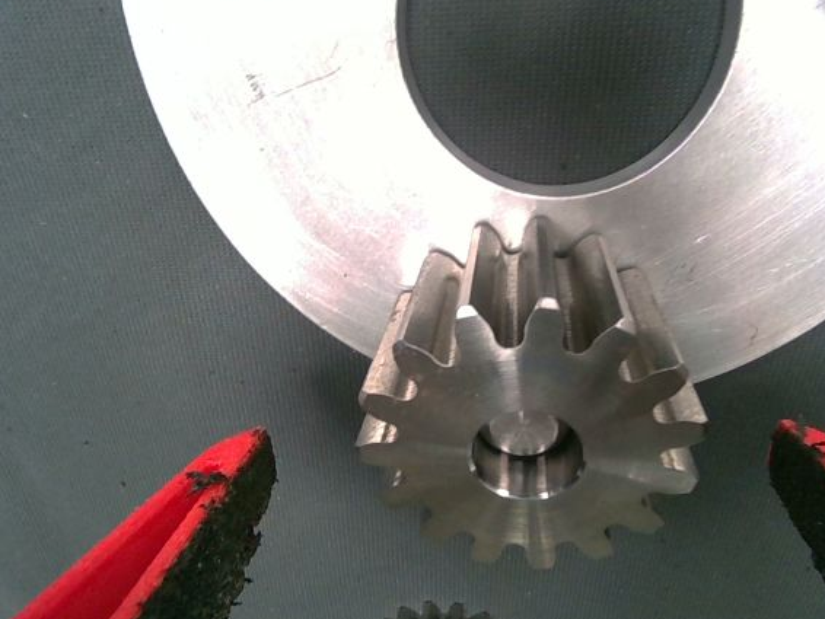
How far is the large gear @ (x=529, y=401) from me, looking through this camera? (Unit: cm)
7.8 cm
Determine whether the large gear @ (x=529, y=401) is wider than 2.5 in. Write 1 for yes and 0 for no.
0
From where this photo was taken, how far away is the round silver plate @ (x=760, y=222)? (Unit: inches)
3.7 in
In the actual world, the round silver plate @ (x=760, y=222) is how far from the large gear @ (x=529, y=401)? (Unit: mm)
52 mm
